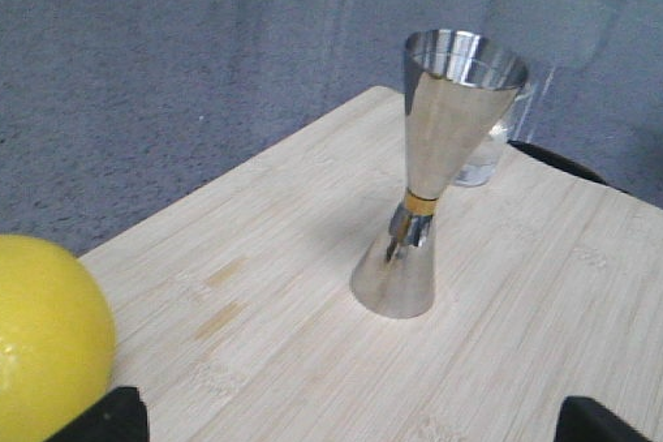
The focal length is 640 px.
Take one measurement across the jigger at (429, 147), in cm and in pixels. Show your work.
Physical size ~ 12.3 cm
Endpoints: (364, 304), (476, 35)
Size in pixels = sqrt((476 - 364)**2 + (304 - 35)**2) = 291 px
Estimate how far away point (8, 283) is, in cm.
18.0
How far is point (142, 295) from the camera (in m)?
0.273
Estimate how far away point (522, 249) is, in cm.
35.0
